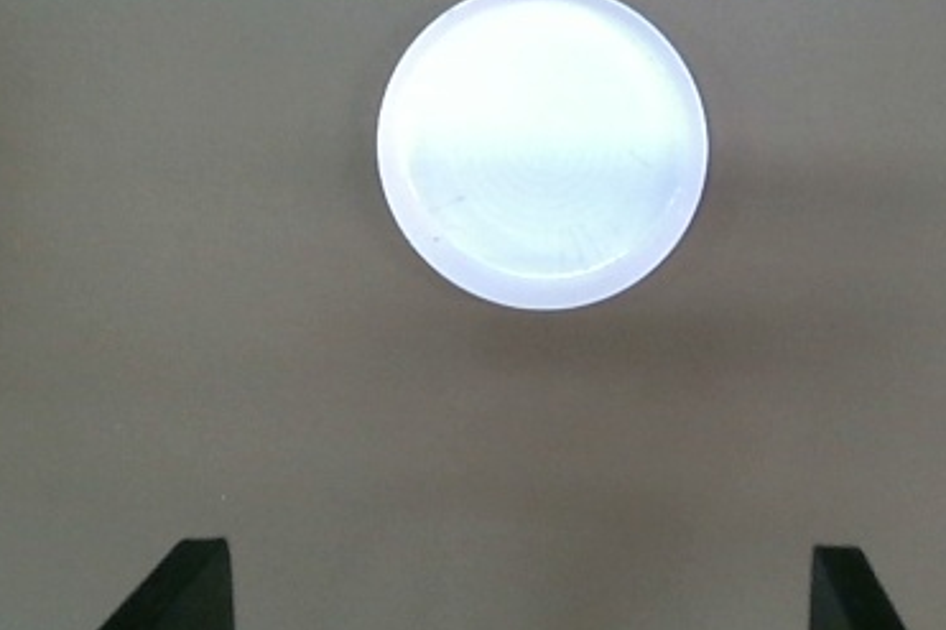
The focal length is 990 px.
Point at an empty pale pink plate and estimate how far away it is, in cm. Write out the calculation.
Position in the image: (544, 146)
Opposite edges: (378, 146), (707, 146)
Apparent size = 707 − 378 = 329 px
True size ≈ 18.4 cm
Depth = focal length × true size / apparent size = 990 × 18.4 / 329 = 55.4 cm
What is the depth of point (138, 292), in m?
0.59
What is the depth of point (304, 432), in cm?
61.1
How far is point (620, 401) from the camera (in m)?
0.60
